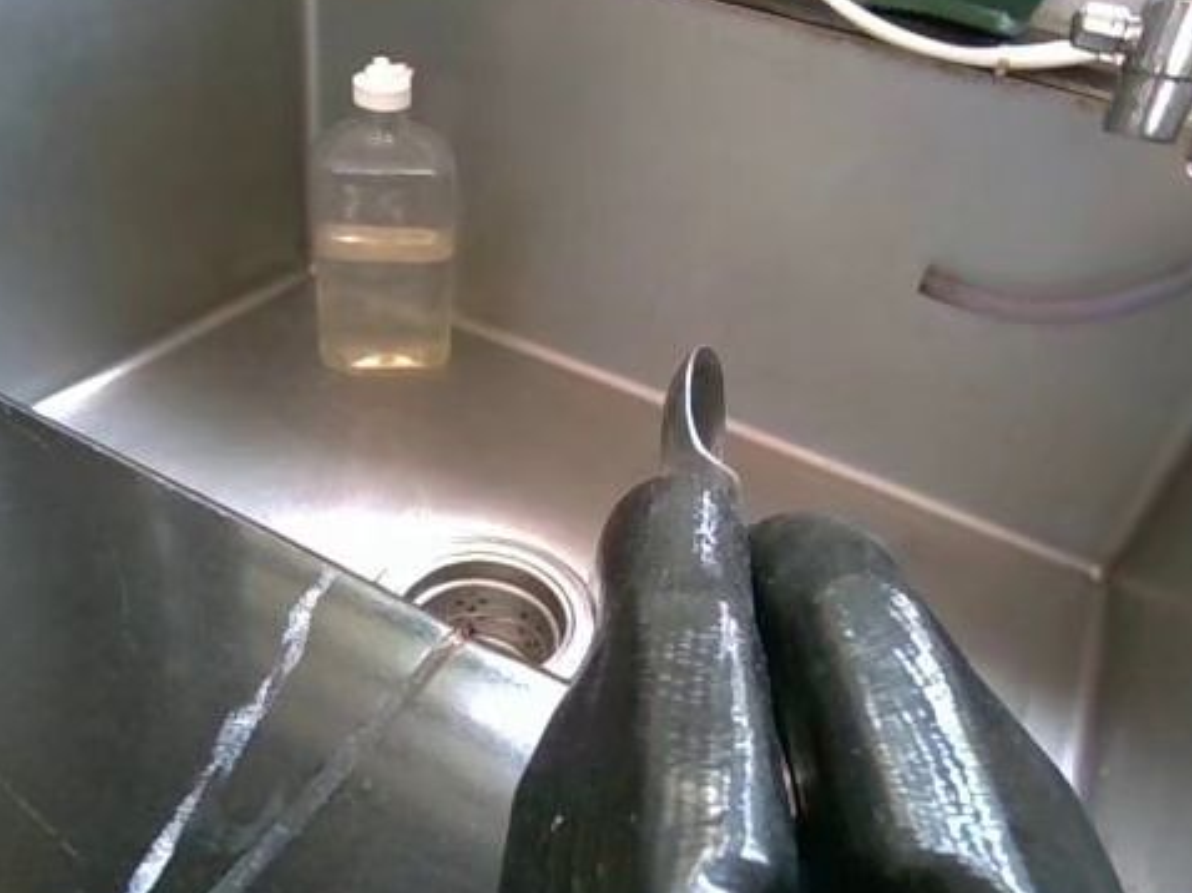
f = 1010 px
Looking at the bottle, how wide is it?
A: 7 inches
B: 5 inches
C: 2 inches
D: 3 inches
D
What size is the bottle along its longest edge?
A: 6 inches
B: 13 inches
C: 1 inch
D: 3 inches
A
